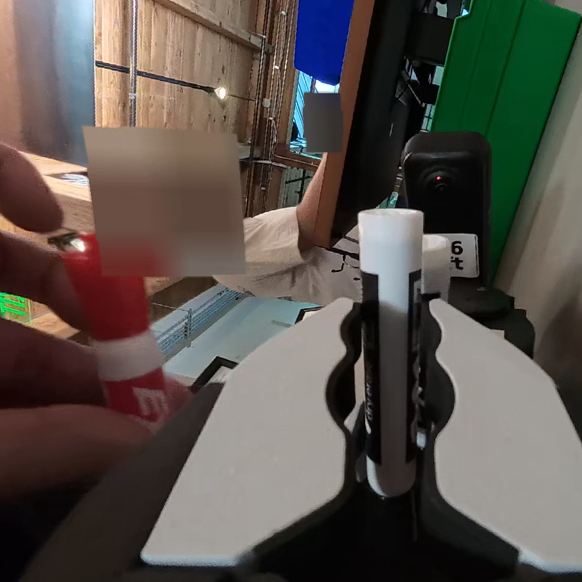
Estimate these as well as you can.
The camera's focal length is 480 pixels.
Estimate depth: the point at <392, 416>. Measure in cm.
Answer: 14.0 cm
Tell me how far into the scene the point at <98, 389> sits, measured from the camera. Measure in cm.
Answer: 18.5 cm
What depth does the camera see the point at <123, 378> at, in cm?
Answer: 17.7 cm
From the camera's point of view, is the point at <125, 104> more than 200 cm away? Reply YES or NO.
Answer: YES
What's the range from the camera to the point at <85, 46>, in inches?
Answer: 101.0 in
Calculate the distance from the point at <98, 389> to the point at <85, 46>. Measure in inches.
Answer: 108.7 in
